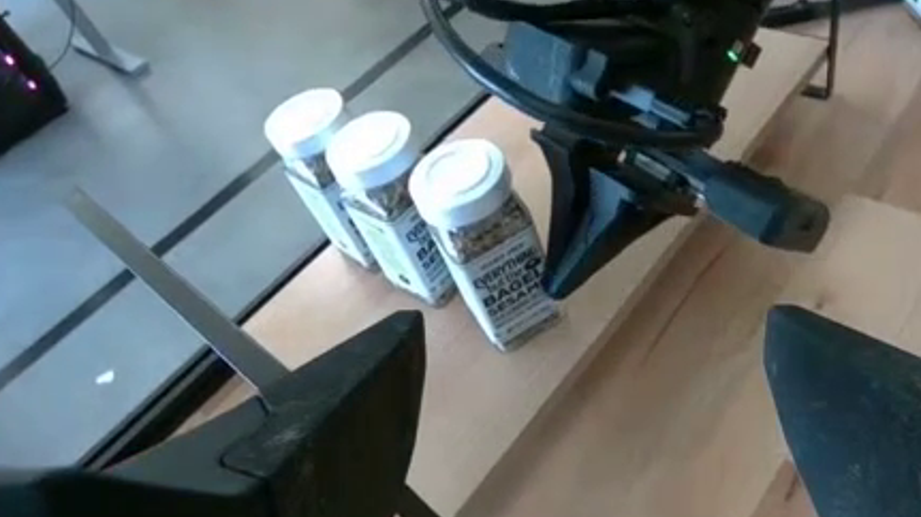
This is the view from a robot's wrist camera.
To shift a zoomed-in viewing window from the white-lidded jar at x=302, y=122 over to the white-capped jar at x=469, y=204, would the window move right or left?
right

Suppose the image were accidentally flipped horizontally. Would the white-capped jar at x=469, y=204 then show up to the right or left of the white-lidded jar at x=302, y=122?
left

